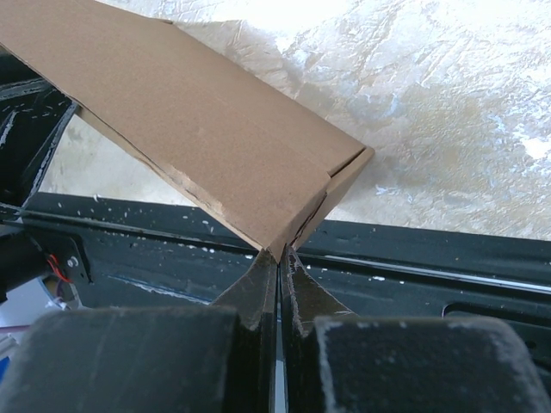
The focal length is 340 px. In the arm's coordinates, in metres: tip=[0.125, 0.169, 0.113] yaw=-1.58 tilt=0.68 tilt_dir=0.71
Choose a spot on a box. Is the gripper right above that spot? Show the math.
Box: at (256, 159)
Going straight down, the gripper lands at: (352, 186)
Offset right in the picture ≈ -0.011 m
Offset up in the picture ≈ 0.040 m
Picture right, in the arm's axes = (cos(yaw), sin(yaw)) = (cos(-1.58), sin(-1.58)) = (-0.009, -1.000)
Picture up, in the arm's axes = (-sin(yaw), cos(yaw)) = (1.000, -0.009)
Move = offset right × picture right + offset up × picture up = -0.011 × (-0.009, -1.000) + 0.040 × (1.000, -0.009) = (0.040, 0.011) m
New position = tip + move = (0.125, 0.169) + (0.040, 0.011) = (0.165, 0.180) m
Length of the move = √(0.040² + 0.011²) = 0.041 m
Lined up (within 0.02 m)? 0.041 ≥ 0.02, so no
